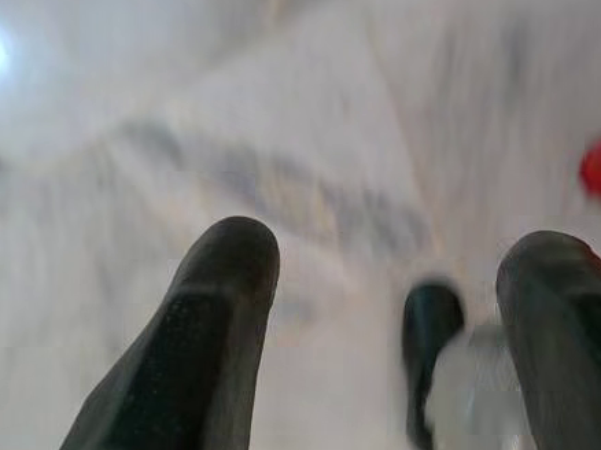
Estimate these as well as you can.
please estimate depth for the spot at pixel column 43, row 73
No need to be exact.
Measured from the camera, the spot at pixel column 43, row 73 is 71 cm away.
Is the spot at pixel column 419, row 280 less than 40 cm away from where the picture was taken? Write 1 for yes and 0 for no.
0
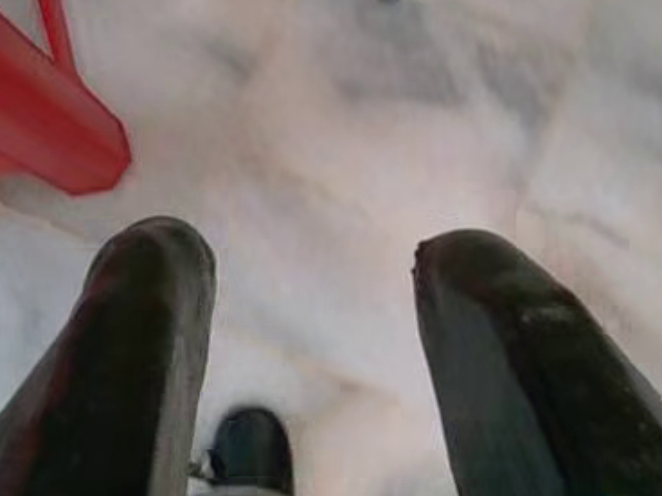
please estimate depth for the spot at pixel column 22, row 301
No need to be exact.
Measured from the camera, the spot at pixel column 22, row 301 is 65 cm away.
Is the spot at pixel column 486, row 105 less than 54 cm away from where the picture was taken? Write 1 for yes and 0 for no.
0
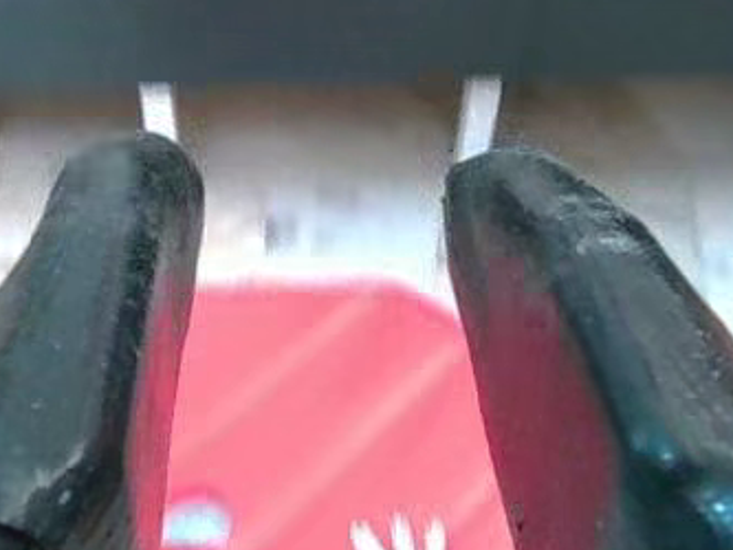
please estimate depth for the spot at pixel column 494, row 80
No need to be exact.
Measured from the camera, the spot at pixel column 494, row 80 is 100 cm away.
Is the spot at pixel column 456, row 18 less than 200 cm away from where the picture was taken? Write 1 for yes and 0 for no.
1
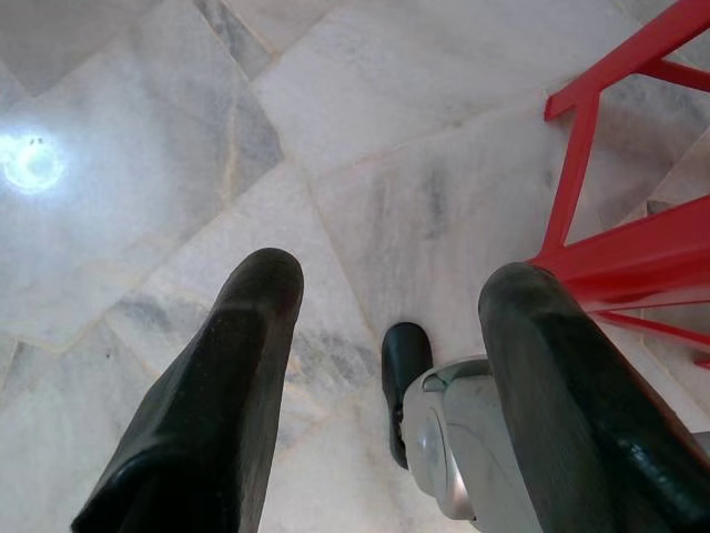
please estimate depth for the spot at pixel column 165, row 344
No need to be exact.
Measured from the camera, the spot at pixel column 165, row 344 is 65 cm away.
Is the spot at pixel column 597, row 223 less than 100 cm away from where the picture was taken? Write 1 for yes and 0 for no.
1
